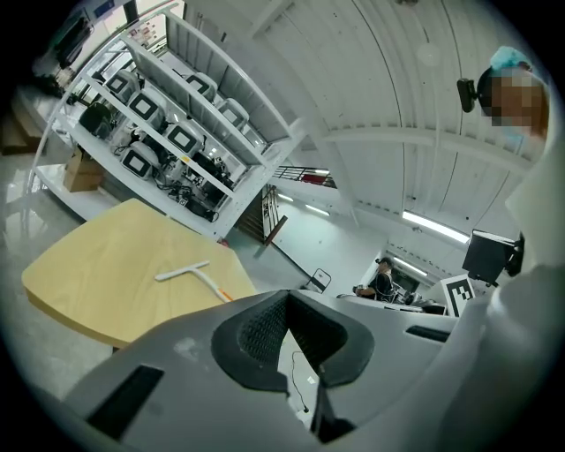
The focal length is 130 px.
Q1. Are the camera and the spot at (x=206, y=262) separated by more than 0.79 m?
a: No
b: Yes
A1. a

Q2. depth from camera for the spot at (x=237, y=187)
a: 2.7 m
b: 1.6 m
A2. b

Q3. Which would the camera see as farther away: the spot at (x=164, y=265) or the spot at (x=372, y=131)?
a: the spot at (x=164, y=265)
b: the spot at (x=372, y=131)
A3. b

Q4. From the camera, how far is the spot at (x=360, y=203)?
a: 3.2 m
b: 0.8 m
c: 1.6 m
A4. a

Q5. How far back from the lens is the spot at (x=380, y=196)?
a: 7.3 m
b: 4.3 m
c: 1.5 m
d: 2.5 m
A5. d

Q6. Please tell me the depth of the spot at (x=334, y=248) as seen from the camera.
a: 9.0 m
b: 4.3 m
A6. b

